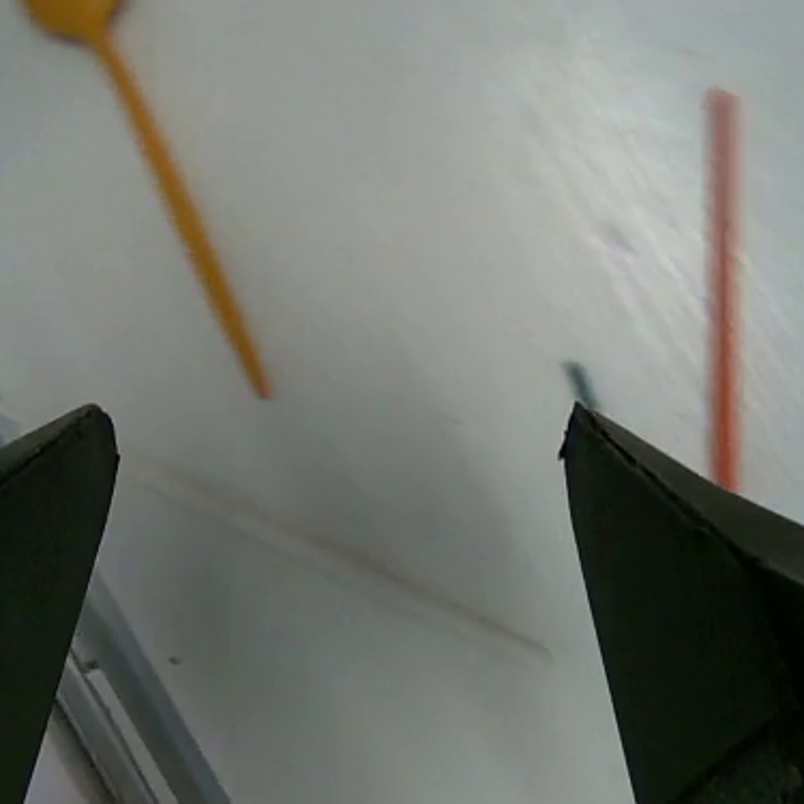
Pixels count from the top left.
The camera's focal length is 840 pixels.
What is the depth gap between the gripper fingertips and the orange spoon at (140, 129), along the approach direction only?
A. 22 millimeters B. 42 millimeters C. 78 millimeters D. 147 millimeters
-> D
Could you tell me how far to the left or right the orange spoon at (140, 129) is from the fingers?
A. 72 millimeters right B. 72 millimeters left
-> B
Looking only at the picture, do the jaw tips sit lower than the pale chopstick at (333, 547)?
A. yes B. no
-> B
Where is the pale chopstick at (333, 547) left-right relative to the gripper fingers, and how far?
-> 7 millimeters left
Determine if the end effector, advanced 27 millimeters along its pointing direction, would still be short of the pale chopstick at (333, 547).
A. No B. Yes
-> B
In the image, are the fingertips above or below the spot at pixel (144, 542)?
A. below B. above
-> B
